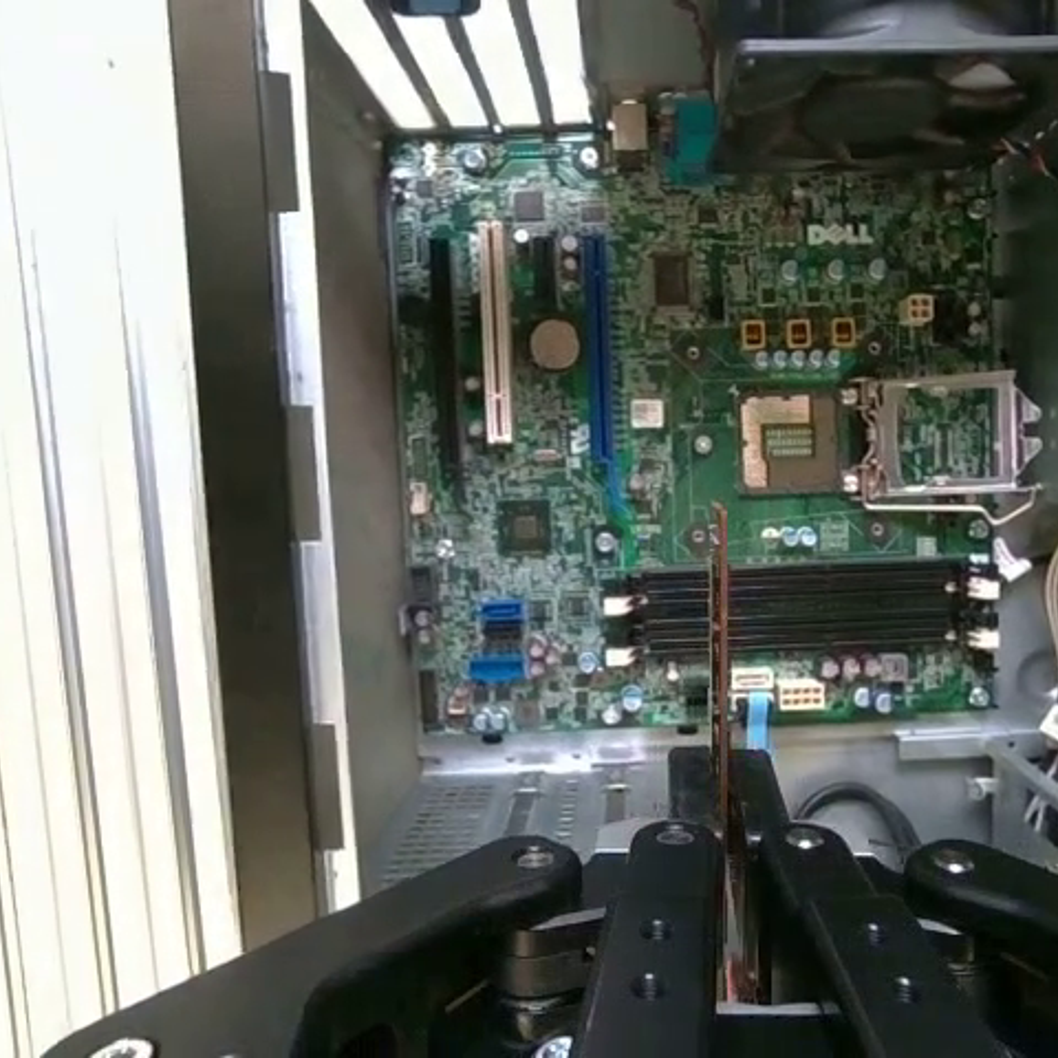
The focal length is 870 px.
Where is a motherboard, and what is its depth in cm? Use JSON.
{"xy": [644, 340], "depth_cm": 35.7}
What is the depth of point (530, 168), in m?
0.349
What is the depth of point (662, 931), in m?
0.093
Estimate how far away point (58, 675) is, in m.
0.373
